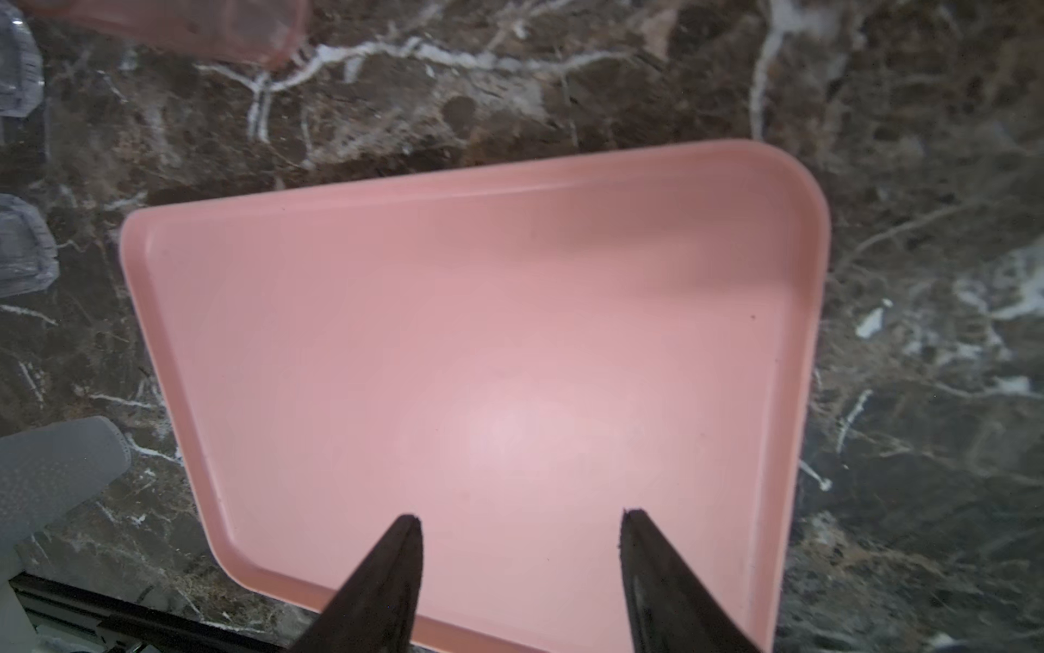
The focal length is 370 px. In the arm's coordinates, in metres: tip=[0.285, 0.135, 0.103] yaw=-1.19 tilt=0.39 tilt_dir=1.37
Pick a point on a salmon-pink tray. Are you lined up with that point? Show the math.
Salmon-pink tray: pixel (509, 352)
Spot straight below the gripper: (577, 388)
Gap right in the image ≈ -0.034 m
Gap up in the image ≈ 0.014 m
Image right, in the arm's axes = (cos(yaw), sin(yaw)) = (cos(-1.19), sin(-1.19)) = (0.372, -0.928)
Image up, in the arm's axes = (-sin(yaw), cos(yaw)) = (0.928, 0.372)
Move = gap right * image right + gap up * image up = -0.034 * (0.372, -0.928) + 0.014 * (0.928, 0.372) = (0.000, 0.037) m
Goal = tip + move = (0.285, 0.135) + (0.000, 0.037) = (0.285, 0.172) m
Distance to move = sqrt(0.000^2 + 0.037^2) = 0.037 m
Lined up (within 0.02 m)? 0.037 >= 0.02, so no
